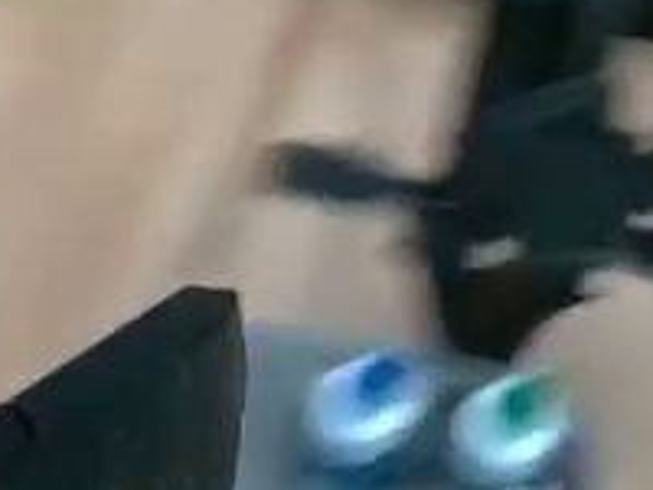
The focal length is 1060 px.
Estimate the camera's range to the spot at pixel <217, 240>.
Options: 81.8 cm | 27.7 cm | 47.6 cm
47.6 cm
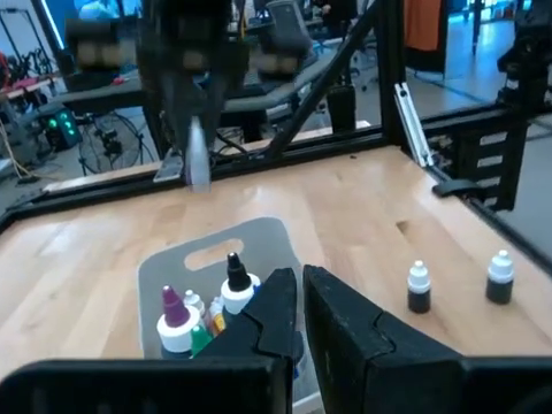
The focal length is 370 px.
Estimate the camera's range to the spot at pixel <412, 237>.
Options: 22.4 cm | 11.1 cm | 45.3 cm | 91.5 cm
45.3 cm
